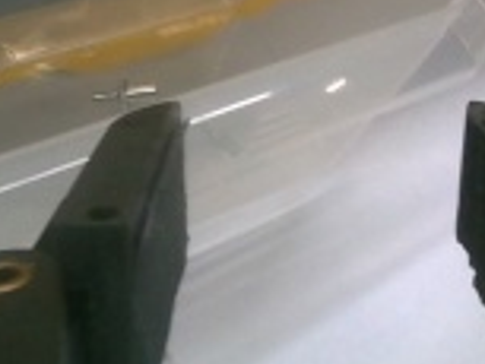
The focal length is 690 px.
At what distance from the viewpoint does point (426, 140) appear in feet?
0.832

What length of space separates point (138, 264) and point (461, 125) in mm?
213

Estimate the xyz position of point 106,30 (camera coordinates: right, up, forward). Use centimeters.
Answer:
(-4.4, 4.9, 21.8)

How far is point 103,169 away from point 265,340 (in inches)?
5.34

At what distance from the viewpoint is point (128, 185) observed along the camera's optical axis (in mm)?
78

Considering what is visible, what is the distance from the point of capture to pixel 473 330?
0.225 meters

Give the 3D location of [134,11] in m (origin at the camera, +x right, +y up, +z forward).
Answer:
(-0.034, 0.055, 0.217)

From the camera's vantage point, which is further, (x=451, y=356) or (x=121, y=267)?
(x=451, y=356)

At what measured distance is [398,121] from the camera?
25.4 cm

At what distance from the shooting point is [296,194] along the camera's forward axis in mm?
231

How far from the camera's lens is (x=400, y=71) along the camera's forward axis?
15.0cm

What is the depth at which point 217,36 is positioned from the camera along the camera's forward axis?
249mm

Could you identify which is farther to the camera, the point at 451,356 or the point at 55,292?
the point at 451,356

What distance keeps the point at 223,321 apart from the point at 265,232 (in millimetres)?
32

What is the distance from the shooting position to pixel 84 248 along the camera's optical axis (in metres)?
0.071

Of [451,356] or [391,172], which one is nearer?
[451,356]

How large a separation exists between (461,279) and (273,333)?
0.225 ft
